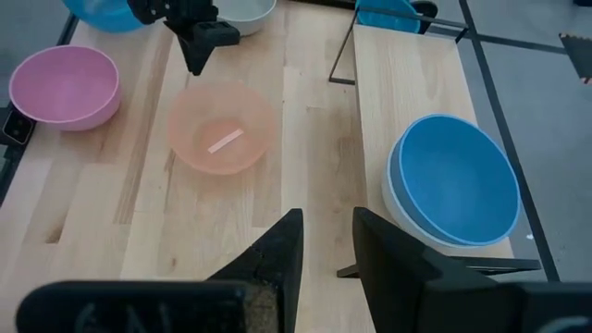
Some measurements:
Pixel (86, 291) or pixel (34, 149), farther from camera?
Pixel (34, 149)

Which is closest to the camera between pixel (139, 218) and pixel (564, 71)?
Pixel (139, 218)

What is the true 3D distance from pixel (86, 291) to pixel (34, 149)?
60.3 cm

What is the distance between the camera and pixel (232, 227)?
48.7 cm

Relative to the camera, is pixel (474, 154) nearer than pixel (145, 154)? Answer yes or no.
Yes

